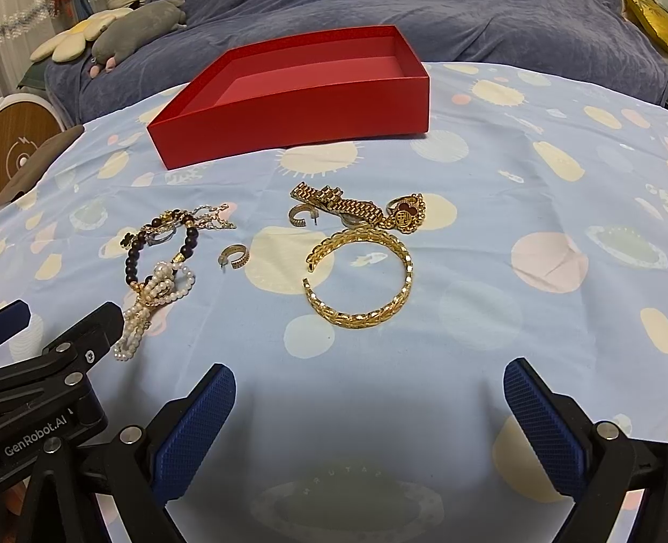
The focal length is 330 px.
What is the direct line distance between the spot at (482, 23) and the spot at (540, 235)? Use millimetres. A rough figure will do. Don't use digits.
eight hundred sixteen millimetres
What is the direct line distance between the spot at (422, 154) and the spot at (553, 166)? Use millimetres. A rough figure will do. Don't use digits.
one hundred five millimetres
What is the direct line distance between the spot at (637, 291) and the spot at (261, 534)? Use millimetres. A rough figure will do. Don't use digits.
two hundred thirty-two millimetres
